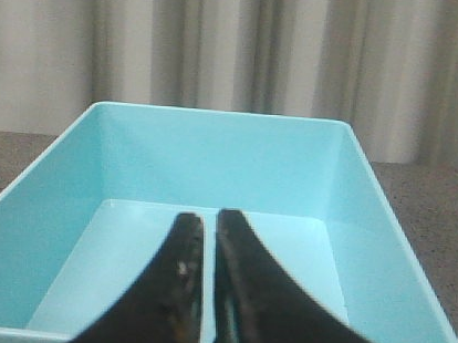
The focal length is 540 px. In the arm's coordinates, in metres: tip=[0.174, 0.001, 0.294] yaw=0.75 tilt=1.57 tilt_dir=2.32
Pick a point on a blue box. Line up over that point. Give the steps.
Blue box: pixel (65, 238)
Where the gripper would land: below the image
Gap right in the image ≈ -0.086 m
Gap up in the image ≈ 0.278 m
Image right, in the arm's axes = (cos(yaw), sin(yaw)) = (cos(0.75), sin(0.75)) = (0.732, 0.682)
Image up, in the arm's axes = (-sin(yaw), cos(yaw)) = (-0.682, 0.732)
Move = gap right × image right + gap up × image up = -0.086 × (0.732, 0.682) + 0.278 × (-0.682, 0.732) = (-0.253, 0.145) m
Goal = tip + move = (0.174, 0.001) + (-0.253, 0.145) = (-0.079, 0.146) m
Distance to move = √((-0.253)² + 0.145²) = 0.292 m
Lined up before moving (within 0.02 m)? 0.292 ≥ 0.02, so no
